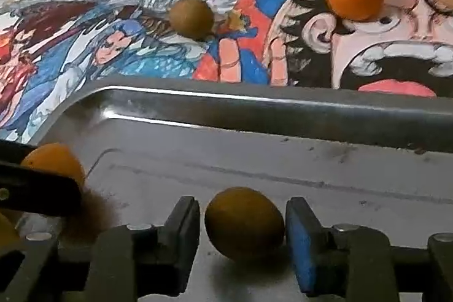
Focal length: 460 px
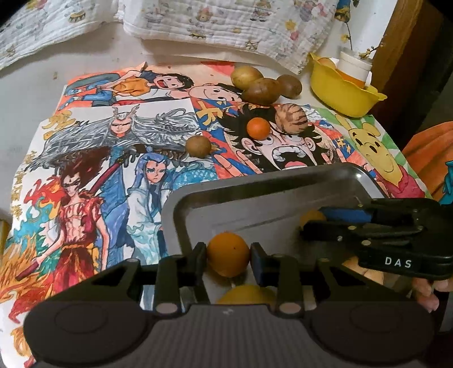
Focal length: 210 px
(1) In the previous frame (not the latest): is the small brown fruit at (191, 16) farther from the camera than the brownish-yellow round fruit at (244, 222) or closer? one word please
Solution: Farther
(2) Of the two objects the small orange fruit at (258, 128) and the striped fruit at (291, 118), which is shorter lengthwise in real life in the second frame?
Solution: The small orange fruit
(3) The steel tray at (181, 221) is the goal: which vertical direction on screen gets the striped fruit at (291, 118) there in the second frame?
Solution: Down
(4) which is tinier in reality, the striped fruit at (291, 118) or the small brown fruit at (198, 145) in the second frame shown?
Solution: The small brown fruit
